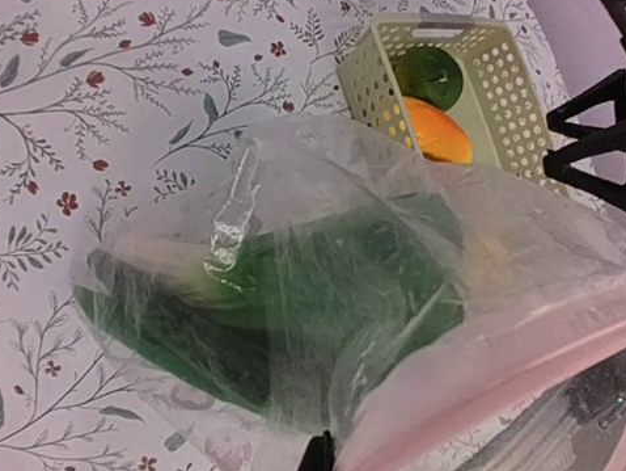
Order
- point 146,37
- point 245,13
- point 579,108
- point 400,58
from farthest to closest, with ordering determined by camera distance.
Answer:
point 400,58 > point 245,13 > point 146,37 > point 579,108

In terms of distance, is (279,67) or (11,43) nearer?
(11,43)

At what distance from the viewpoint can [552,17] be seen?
2.102 feet

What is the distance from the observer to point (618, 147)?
222 millimetres

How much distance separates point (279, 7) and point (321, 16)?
0.047 metres

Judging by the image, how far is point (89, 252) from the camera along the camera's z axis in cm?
30.8

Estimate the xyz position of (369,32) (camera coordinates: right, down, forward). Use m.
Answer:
(0.048, -0.174, 0.353)

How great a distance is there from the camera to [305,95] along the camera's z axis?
1.331 ft

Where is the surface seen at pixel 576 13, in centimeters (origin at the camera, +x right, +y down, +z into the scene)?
(44.2, -37.3, 59.8)

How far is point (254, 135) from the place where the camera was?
1.230 feet

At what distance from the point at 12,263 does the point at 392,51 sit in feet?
1.297

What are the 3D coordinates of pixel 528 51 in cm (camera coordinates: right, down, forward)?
(32.6, -27.9, 58.6)

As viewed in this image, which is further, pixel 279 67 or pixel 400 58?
pixel 400 58

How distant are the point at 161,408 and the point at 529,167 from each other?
0.453 meters

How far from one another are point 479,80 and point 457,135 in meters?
0.136

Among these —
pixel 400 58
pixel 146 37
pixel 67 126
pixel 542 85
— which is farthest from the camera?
pixel 542 85

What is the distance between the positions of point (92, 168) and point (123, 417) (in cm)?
19.2

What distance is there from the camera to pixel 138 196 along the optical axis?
0.330m

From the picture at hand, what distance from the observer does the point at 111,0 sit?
0.334 meters

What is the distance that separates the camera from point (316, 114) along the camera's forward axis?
406mm

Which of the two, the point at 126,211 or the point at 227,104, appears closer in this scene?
the point at 126,211

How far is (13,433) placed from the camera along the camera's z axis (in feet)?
0.858

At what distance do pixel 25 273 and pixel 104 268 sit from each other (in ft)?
0.206
